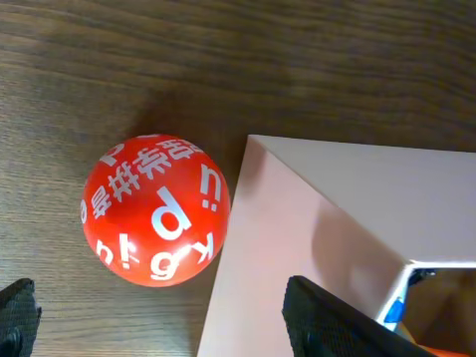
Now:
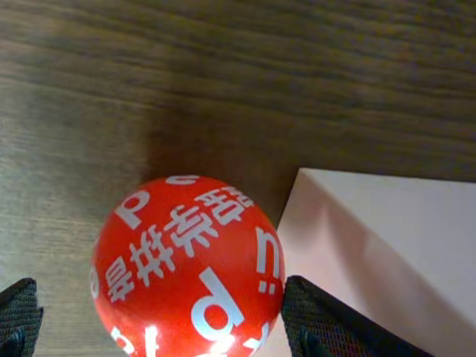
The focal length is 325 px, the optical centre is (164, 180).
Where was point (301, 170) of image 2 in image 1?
[249, 136]
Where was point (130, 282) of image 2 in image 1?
[108, 201]
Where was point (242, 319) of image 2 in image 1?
[189, 225]
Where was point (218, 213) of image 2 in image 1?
[172, 152]
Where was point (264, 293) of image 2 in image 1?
[207, 209]
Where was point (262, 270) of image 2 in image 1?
[205, 192]
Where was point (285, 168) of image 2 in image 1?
[237, 135]
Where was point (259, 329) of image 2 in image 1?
[204, 236]
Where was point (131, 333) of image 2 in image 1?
[110, 240]
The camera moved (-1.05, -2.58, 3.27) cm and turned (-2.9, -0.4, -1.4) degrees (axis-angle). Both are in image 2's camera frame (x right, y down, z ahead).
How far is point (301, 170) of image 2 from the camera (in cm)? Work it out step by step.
Same point in image 1: (249, 136)
Lens distortion: small
Without the rotation = (249, 136) rotated by (2.9, 0.4, 1.4) degrees = (253, 121)
Parallax in y = 121 - 170 = -49 px
Pixels from centre = 121 - 180 = -59 px
Depth = (focal length × move down - pixels from centre × move ahead) / parallax = (325 × (-2.58) - (-59) × 3.27) / (-49) = (-838.5 - (-192.93)) / (-49) = -645.57 / (-49) = 13.2 cm
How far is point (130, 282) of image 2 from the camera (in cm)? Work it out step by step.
Same point in image 1: (108, 201)
Lens distortion: small
Without the rotation = (108, 201) rotated by (2.9, 0.4, 1.4) degrees = (110, 183)
Parallax in y = 183 - 282 = -99 px
Pixels from centre = 183 - 180 = 3 px
Depth = (focal length × move down - pixels from centre × move ahead) / parallax = (325 × (-2.58) - 3 × 3.27) / (-99) = (-838.5 - 9.81) / (-99) = -848.31 / (-99) = 8.6 cm
